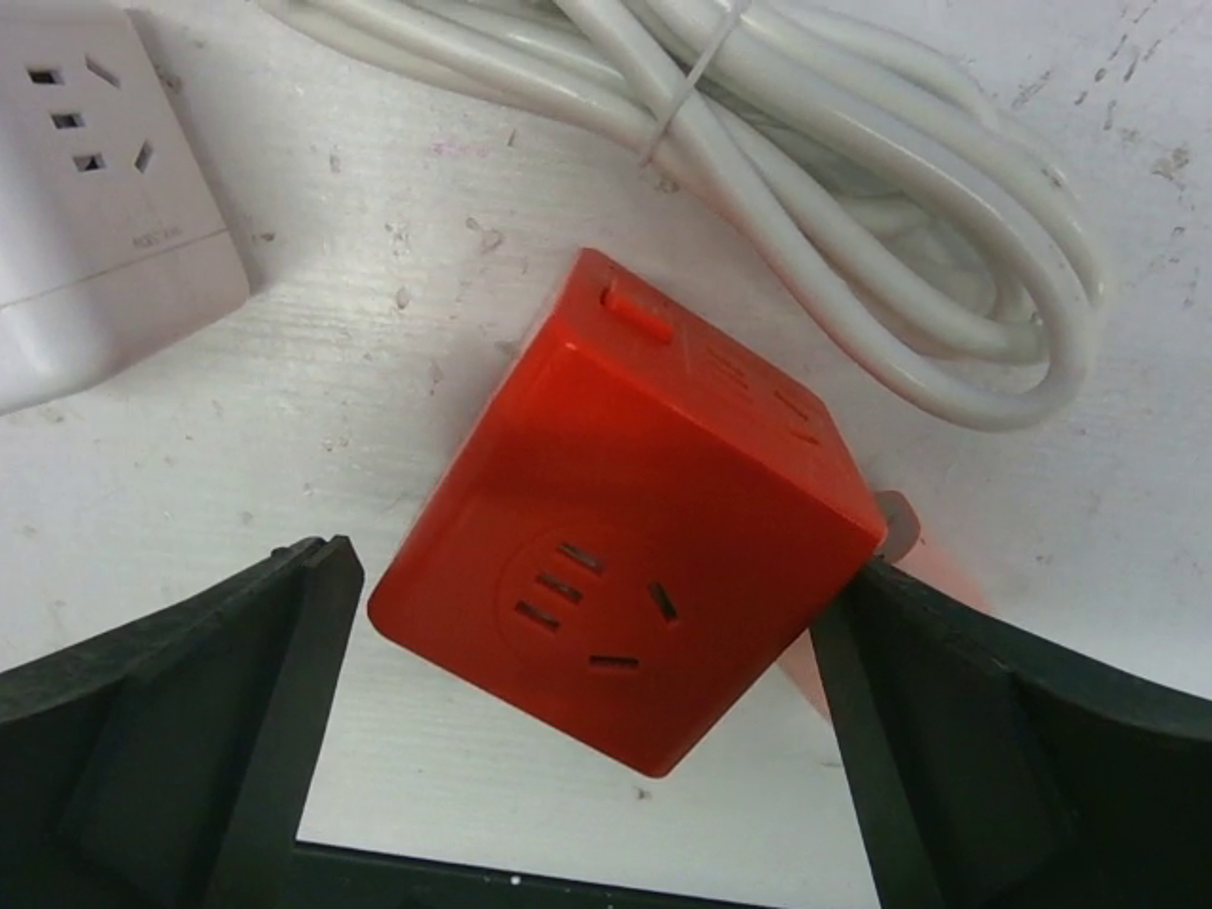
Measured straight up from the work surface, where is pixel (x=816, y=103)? 2.5cm
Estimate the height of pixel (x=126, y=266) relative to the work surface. 4.1cm
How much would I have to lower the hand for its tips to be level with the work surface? 3.5cm
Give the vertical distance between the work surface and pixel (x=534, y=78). 1.9cm
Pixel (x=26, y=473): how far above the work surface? 0.0cm
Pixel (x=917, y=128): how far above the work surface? 2.2cm
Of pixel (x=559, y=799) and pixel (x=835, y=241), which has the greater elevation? pixel (x=835, y=241)
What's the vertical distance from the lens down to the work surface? 16.3cm
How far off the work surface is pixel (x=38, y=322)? 5.7cm
